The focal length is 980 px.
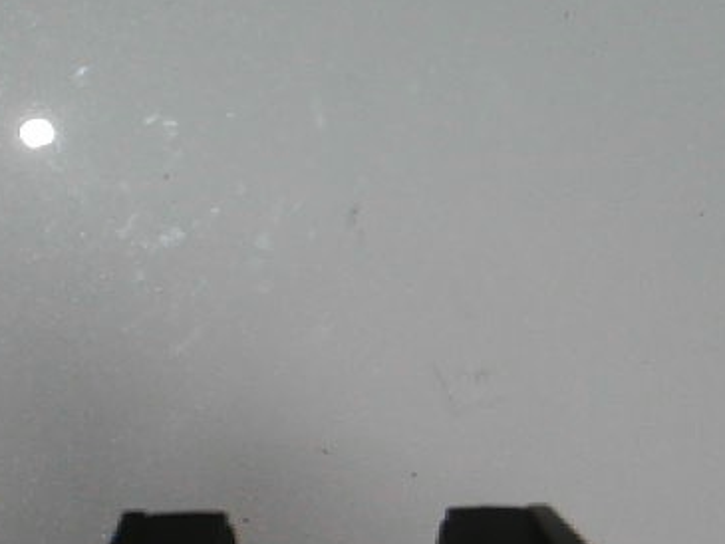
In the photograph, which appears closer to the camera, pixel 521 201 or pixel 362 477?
pixel 362 477

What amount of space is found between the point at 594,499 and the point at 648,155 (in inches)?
4.47

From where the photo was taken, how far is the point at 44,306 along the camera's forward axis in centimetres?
27.5

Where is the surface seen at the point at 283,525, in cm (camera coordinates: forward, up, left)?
(25.7, -6.8, 2.1)

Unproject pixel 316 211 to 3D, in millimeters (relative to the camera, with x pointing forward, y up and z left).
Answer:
(297, 18, 14)

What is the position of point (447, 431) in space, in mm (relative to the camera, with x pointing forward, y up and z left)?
(273, -45, -24)

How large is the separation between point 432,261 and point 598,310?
5.1 cm

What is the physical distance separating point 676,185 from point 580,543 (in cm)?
23.3

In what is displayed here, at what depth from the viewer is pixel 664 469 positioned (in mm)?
276

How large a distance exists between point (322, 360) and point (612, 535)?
0.303 ft

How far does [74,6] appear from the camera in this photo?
31.8 centimetres

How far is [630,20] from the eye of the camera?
1.117ft

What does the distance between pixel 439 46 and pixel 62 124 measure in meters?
0.124

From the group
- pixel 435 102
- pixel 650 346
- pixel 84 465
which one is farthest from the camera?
pixel 435 102

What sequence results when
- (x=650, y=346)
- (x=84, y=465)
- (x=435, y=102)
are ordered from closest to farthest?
(x=84, y=465) → (x=650, y=346) → (x=435, y=102)

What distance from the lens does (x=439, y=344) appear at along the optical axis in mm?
284

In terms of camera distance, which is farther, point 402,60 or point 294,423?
point 402,60

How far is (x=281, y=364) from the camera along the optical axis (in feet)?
0.905

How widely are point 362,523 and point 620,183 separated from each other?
0.444 feet

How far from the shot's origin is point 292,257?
29.0 centimetres

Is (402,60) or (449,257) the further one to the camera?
(402,60)

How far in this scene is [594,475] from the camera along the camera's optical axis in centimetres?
27.3

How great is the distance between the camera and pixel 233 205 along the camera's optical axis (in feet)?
0.967
